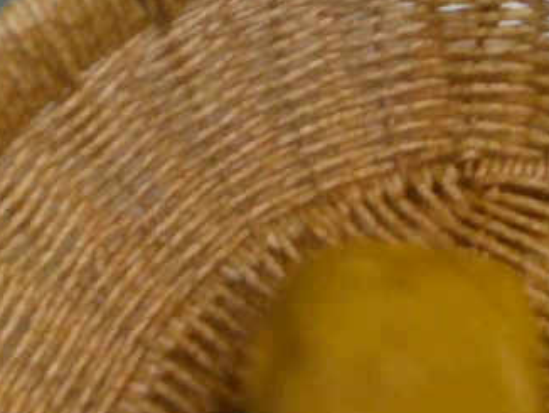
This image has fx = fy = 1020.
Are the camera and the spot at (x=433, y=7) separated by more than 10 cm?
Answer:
Yes.
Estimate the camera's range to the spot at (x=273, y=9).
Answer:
Maybe 23.7 cm.
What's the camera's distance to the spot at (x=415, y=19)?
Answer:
Its depth is about 24.5 cm.
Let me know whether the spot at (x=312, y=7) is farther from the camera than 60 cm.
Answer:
No.
